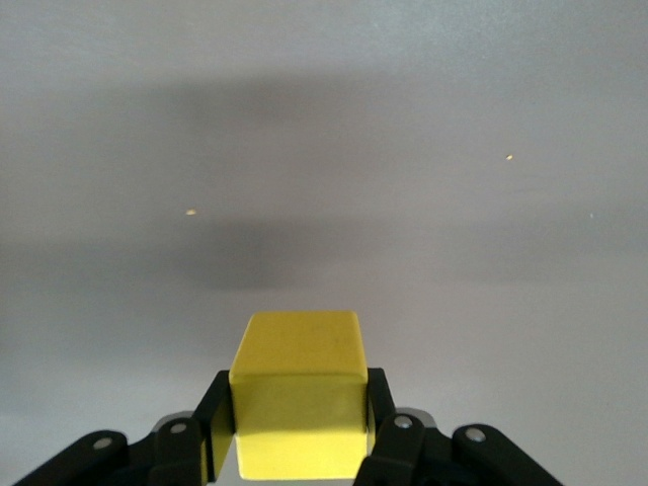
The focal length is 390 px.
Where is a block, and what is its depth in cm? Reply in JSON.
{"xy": [298, 374], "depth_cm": 13.5}
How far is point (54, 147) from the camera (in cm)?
30.0
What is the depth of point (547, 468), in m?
0.418
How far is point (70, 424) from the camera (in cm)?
44.7
